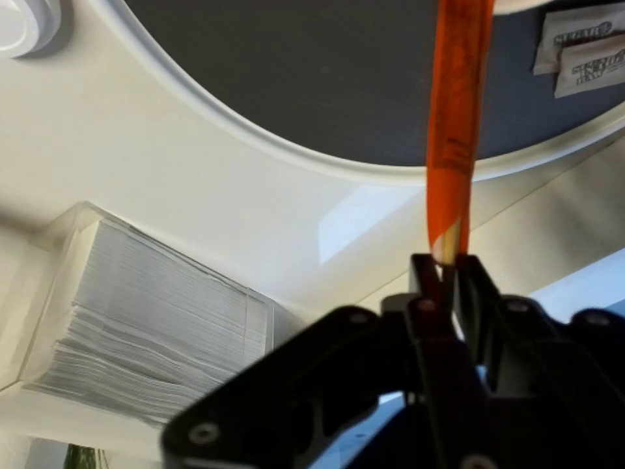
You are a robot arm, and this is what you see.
what is distance of the napkin box at pixel x=152, y=319 to the camera
Answer in centimetres. Return JSON. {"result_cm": 49.0}
Can you tell how far the thin wooden stick is from the camera, in centimetres? Return JSON. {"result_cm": 15.0}
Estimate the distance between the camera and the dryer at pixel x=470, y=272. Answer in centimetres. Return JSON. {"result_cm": null}
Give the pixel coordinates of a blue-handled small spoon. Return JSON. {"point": null}
What distance separates pixel x=67, y=131 from the camera, in centimetres? Return JSON. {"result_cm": 40.8}
